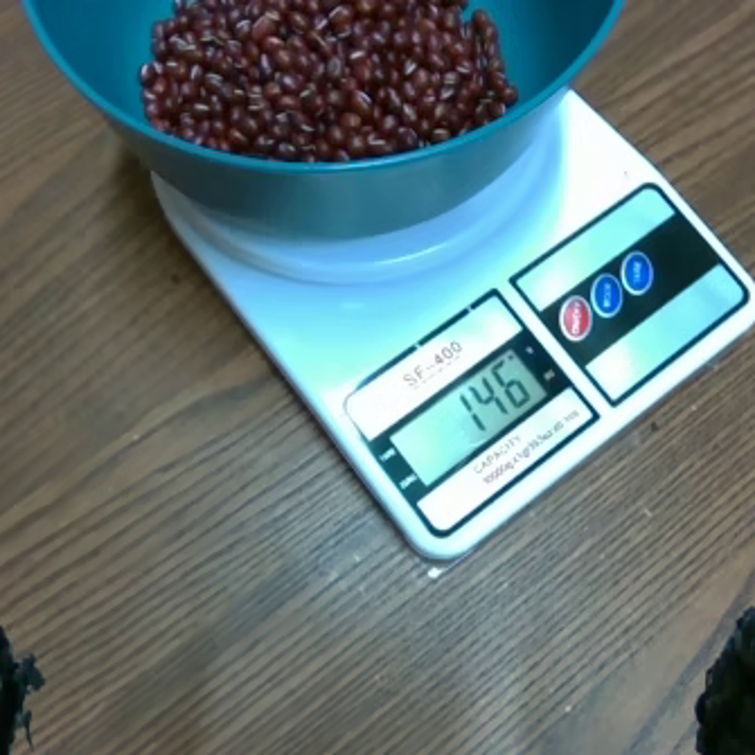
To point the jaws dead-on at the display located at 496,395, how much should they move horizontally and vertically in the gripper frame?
4.0 cm right, 3.0 cm down
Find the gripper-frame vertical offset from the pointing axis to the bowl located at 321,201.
3.7 cm up
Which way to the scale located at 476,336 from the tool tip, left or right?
right
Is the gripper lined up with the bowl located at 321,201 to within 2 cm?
no
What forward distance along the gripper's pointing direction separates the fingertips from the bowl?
roughly 12.1 cm
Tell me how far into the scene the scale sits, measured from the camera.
roughly 24.4 cm
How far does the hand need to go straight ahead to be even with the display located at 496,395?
roughly 14.6 cm
